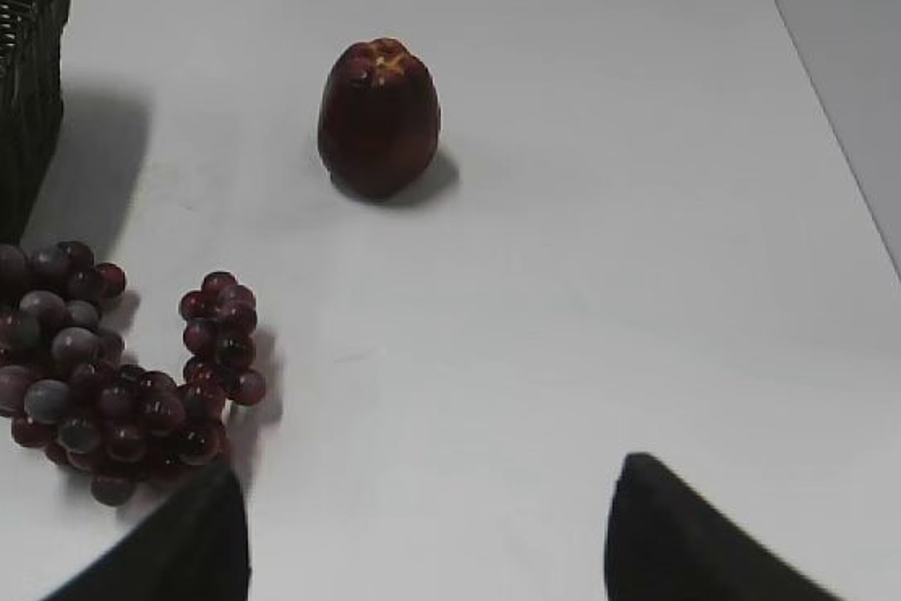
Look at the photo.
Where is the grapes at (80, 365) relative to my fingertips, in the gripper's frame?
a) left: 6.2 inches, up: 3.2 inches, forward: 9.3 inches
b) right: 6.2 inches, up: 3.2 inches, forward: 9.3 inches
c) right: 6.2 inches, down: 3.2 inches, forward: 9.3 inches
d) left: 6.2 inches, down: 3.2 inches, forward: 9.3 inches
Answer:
d)
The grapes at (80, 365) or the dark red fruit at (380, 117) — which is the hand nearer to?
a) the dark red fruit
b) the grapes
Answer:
b)
